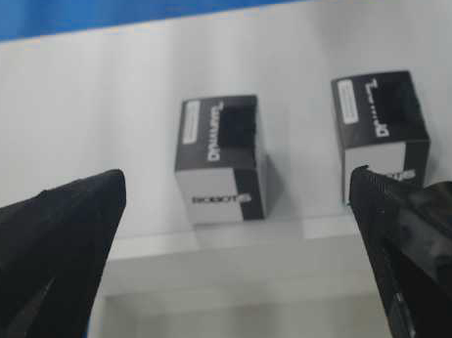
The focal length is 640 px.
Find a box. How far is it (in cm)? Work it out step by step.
Pixel: (381, 128)
Edge pixels: (339, 140), (425, 131)
Apparent span = √((425 - 339)² + (140 - 131)²) = 86 px
True span ≈ 4.7 cm
Distance from the camera = focal length · true span / apparent span = 640 · 4.7 / 86 = 35.0 cm
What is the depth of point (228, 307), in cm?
44.8
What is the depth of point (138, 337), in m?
0.446
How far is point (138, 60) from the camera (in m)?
0.508
